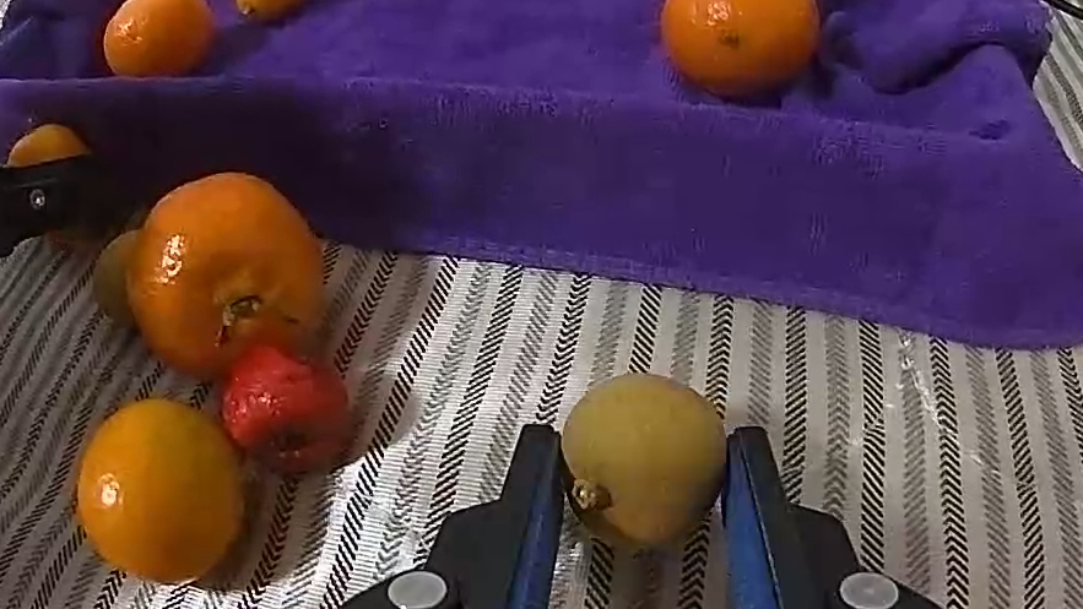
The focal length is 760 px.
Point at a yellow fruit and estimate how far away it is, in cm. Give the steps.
Position in the image: (642, 460)
Opposite edges: (643, 374), (643, 548)
Span in pixels = 548 - 374 = 174 px
Physical span ≈ 2.6 cm
Distance from the camera = focal length · physical span / span in pixels = 760 · 2.6 / 174 = 11.4 cm
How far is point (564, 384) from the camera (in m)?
0.149
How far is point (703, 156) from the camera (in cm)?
14.9
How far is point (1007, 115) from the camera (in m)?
0.147
